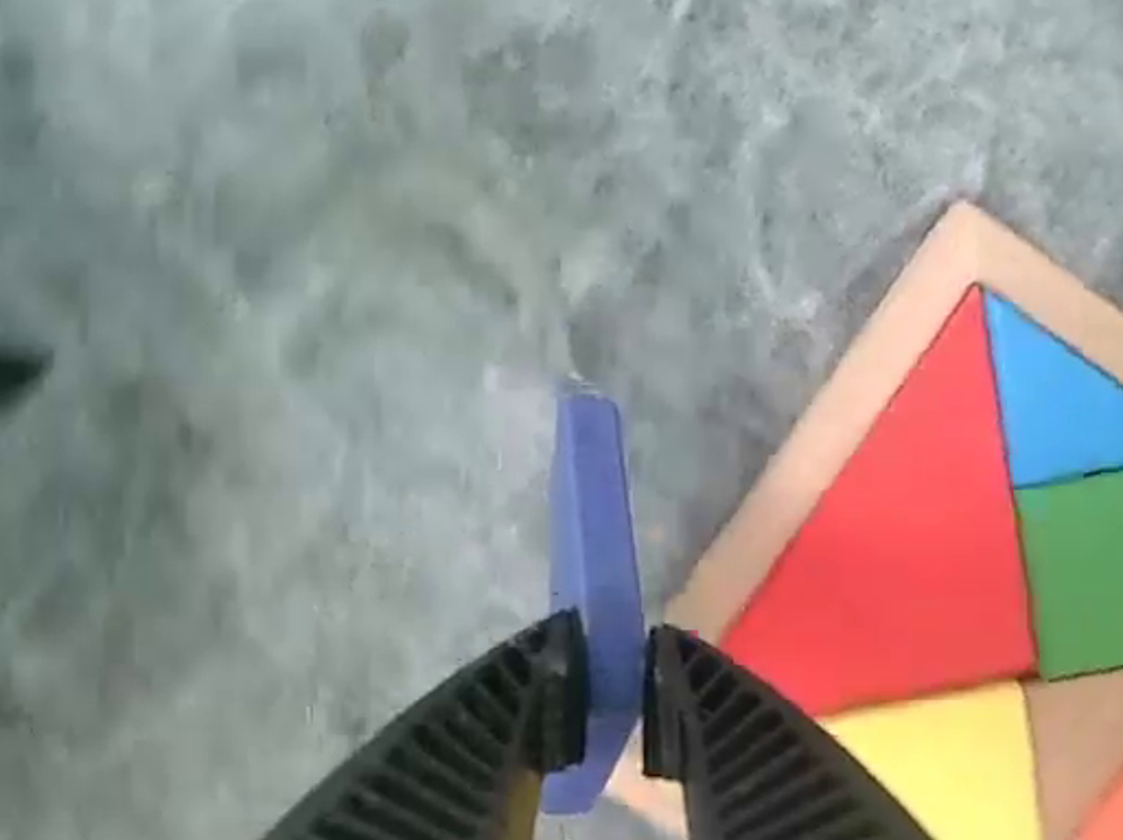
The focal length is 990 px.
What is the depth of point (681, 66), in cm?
17.2
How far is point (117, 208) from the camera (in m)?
0.17
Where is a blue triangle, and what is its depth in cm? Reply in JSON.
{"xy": [1073, 423], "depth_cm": 17.4}
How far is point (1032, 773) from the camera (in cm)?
18.4
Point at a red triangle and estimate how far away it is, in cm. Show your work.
Position in the image: (894, 598)
Edge pixels: (845, 467), (1026, 594)
Span in pixels = sqrt((1026 - 845)**2 + (594 - 467)**2) = 221 px
Physical span ~ 4.0 cm
Depth = focal length * physical span / span in pixels = 990 * 4.0 / 221 = 17.9 cm
